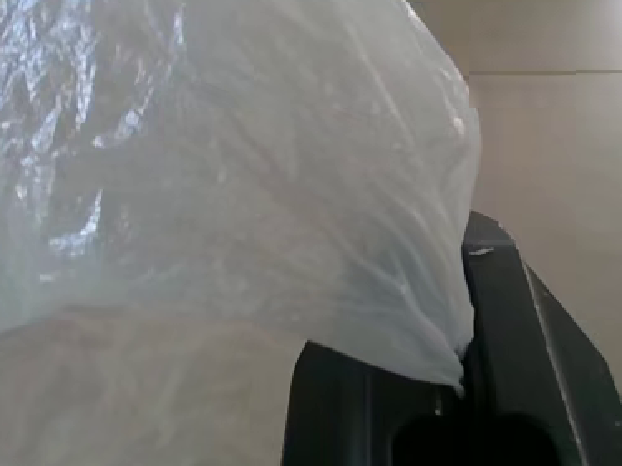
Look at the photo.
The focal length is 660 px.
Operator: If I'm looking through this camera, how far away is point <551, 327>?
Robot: 6.5 centimeters.
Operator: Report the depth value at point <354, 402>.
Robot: 6.1 centimeters.
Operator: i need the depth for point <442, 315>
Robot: 6.5 centimeters.
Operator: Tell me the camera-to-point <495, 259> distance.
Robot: 7.0 centimeters.
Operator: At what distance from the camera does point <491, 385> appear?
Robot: 6.1 centimeters.
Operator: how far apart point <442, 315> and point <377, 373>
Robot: 0.9 centimeters.
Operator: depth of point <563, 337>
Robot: 6.5 centimeters.
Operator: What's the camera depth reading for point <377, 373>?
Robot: 6.3 centimeters.
